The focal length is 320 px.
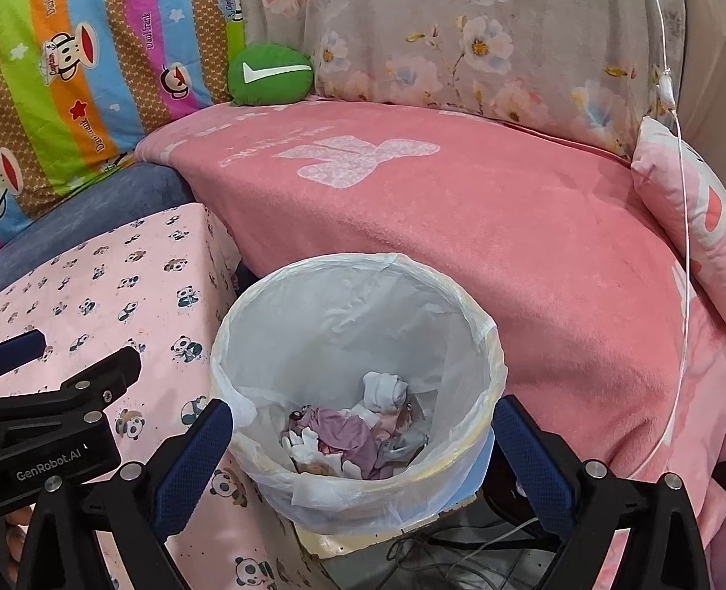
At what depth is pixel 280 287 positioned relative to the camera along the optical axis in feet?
1.08

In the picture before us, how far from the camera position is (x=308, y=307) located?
36.7 cm

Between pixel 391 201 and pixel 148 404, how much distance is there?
0.35 m

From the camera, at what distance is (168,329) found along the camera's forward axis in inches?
11.43

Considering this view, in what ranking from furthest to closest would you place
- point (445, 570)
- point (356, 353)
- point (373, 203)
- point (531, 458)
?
point (445, 570) → point (356, 353) → point (373, 203) → point (531, 458)

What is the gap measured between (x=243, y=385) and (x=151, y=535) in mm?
249

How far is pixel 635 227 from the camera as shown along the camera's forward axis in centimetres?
35.9

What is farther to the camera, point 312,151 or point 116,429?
point 312,151

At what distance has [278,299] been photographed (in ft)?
1.10

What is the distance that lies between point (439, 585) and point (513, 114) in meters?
1.28

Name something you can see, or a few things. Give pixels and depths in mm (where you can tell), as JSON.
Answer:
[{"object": "pink blanket", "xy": [466, 213], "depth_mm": 372}, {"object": "green cushion", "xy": [270, 75], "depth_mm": 1013}, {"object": "hanging white cord", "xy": [683, 213]}, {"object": "round bin", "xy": [351, 266], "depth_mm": 349}]

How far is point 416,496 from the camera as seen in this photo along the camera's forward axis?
7.16 inches

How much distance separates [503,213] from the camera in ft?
1.23

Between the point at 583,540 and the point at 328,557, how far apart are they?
0.40 meters

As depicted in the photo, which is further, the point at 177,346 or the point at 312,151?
the point at 312,151

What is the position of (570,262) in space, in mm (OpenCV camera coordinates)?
(227, -39, 302)

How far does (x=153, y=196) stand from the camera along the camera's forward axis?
70.0cm

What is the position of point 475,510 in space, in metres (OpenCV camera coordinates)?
(0.323, 0.606, 0.734)
